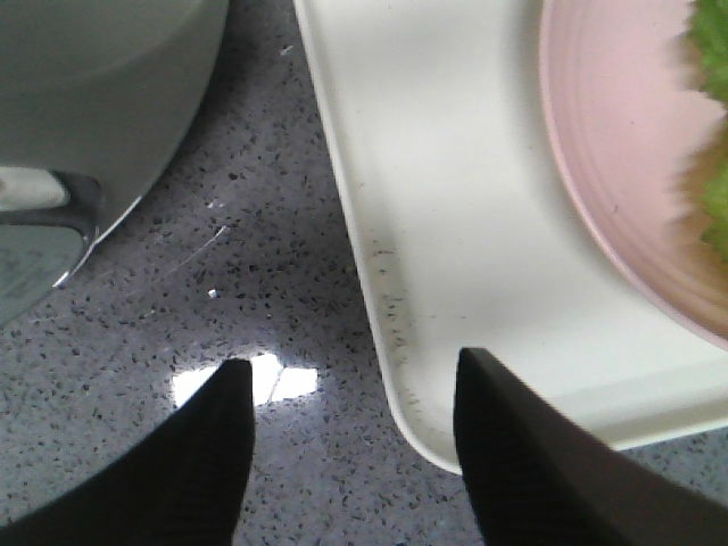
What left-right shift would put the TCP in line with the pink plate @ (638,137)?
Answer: Compared with the fingertips, the pink plate @ (638,137) sits off to the side by 0.103 m to the right.
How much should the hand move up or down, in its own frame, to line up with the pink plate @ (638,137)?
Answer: For the arm to point straight at the pink plate @ (638,137), its up/down shift in the gripper's own frame is 0.034 m up.
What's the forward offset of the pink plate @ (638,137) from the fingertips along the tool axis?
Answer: Depth-wise, along the approach, the pink plate @ (638,137) lies in front of the fingers by 0.099 m.
